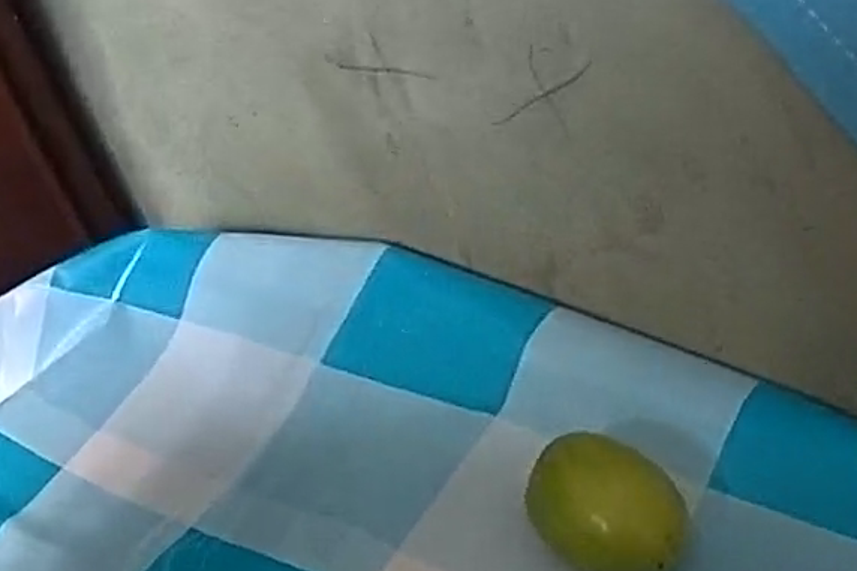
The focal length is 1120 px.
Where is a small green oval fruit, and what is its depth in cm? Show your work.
Position in the image: (609, 526)
Edge pixels: (529, 472), (685, 550)
Size in pixels = sqrt((685 - 529)^2 + (550 - 472)^2) = 174 px
True size ≈ 3.6 cm
Depth = focal length * true size / size in pixels = 1120 * 3.6 / 174 = 23.2 cm
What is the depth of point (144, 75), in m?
0.324
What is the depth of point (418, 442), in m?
0.270
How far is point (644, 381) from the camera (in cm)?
26.0
